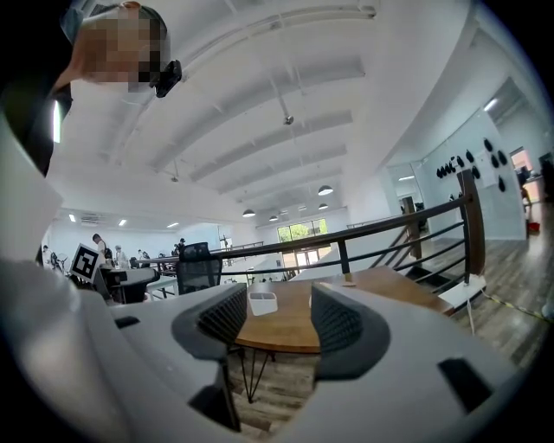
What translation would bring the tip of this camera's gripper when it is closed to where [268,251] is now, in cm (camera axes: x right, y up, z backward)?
(-6.2, -24.9, -102.4)

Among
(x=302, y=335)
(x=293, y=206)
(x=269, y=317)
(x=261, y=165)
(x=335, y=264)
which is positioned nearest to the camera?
(x=302, y=335)

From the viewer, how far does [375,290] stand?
0.47 meters

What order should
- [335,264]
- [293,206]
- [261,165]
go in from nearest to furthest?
[335,264], [261,165], [293,206]

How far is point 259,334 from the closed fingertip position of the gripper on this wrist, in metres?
0.46

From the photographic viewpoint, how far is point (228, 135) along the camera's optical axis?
2877 mm

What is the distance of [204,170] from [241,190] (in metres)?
1.97

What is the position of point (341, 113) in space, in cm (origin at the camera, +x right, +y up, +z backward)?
(170.9, 272.9, -267.4)

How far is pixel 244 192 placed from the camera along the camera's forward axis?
583.7 cm

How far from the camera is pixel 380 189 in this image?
3005 millimetres

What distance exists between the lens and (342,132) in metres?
3.30

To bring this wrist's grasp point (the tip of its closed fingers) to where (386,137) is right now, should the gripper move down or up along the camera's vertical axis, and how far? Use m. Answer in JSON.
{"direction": "up", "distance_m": 1.548}

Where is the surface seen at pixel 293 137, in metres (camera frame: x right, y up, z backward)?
(0.466, 2.156, -3.154)

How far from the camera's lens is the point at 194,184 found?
14.563ft

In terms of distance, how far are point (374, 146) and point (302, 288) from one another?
10.679 feet

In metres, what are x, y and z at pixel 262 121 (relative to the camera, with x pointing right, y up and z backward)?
(-0.330, 2.297, -2.696)

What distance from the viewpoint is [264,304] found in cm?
52.4

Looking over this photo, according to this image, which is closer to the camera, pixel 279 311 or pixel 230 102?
pixel 279 311

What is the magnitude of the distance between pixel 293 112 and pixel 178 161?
341.1cm

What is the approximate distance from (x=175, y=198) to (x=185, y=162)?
144.1 centimetres

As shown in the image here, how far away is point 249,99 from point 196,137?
145.0 cm

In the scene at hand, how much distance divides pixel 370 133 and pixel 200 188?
5.82 meters

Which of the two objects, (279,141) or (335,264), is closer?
(335,264)

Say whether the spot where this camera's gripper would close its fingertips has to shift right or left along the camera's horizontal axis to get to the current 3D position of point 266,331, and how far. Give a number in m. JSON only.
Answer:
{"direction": "left", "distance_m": 0.031}

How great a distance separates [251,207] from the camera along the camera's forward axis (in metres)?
6.48

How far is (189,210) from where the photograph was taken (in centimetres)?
430.1

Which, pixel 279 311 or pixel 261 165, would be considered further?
pixel 261 165
